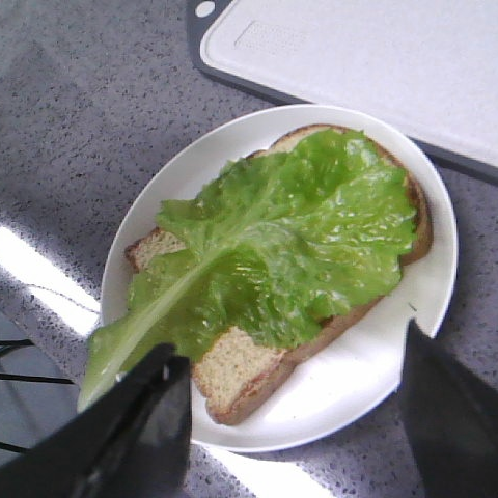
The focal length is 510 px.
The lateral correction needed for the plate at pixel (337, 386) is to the right.
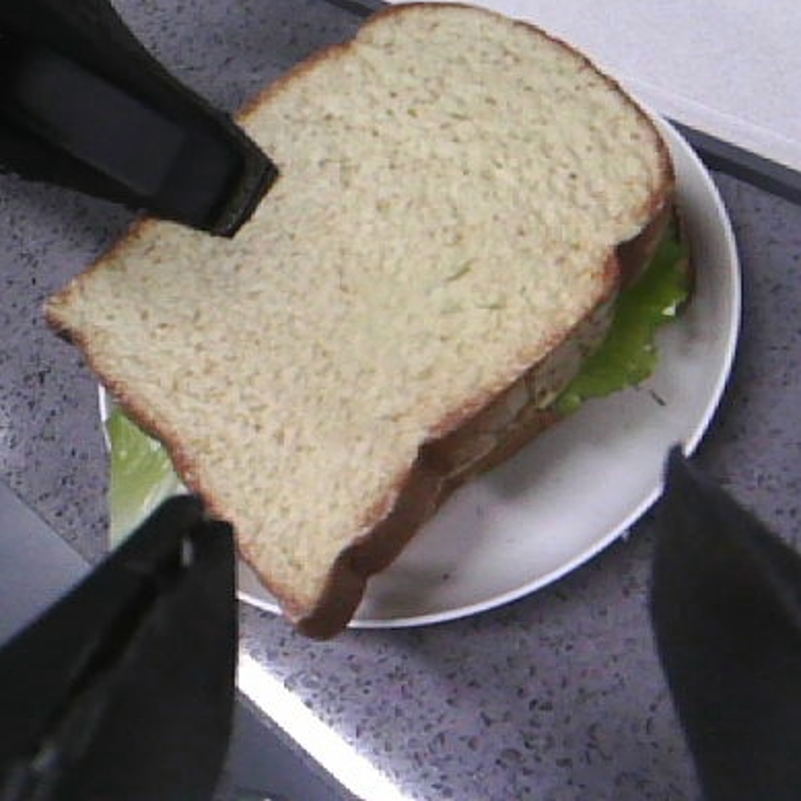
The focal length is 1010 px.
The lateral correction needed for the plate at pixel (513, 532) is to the right.
